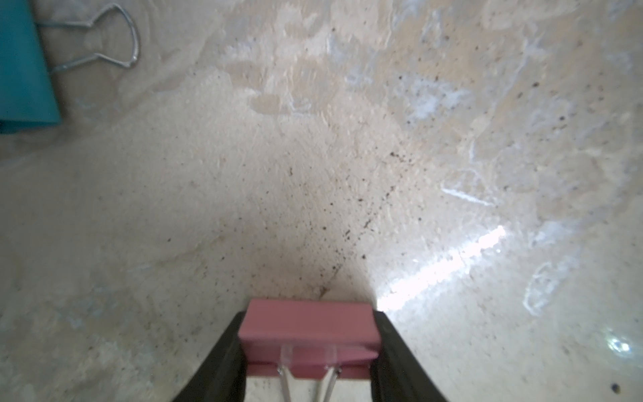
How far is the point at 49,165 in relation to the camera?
3.38 inches

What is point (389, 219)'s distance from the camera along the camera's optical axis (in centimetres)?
9.0

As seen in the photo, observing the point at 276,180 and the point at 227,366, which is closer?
the point at 227,366

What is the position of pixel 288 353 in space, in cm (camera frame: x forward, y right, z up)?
(7.7, -0.8, -5.1)

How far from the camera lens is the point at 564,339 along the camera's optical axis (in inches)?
3.87

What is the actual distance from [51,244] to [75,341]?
1.61 inches

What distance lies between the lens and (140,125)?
0.084 m

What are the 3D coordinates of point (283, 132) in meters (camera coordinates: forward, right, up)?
(0.085, -0.011, 0.022)

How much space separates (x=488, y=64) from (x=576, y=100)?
0.036 metres

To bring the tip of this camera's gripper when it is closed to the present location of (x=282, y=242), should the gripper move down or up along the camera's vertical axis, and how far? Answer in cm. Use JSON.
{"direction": "up", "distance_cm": 3.3}

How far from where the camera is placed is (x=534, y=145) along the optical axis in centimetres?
8.6

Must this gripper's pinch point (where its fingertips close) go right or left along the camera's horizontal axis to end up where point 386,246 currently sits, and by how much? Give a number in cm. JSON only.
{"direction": "right", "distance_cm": 3.0}

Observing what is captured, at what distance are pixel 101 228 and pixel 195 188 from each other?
41 millimetres

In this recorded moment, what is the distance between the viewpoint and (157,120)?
8.4 cm

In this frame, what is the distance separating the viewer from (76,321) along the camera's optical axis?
0.311ft

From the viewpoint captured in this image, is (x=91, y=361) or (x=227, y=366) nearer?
(x=227, y=366)

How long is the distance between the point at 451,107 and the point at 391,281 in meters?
0.068

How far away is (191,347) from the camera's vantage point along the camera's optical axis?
0.097m

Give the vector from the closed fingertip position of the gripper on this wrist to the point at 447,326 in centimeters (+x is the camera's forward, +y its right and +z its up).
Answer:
(0.1, 5.9, -0.2)

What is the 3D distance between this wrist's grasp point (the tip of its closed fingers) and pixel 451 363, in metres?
0.065

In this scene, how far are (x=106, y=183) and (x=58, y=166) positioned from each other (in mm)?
19

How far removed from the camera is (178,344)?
0.096 meters

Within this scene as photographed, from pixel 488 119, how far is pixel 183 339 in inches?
5.84

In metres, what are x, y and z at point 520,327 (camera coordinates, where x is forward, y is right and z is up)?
(0.097, 0.091, -0.053)
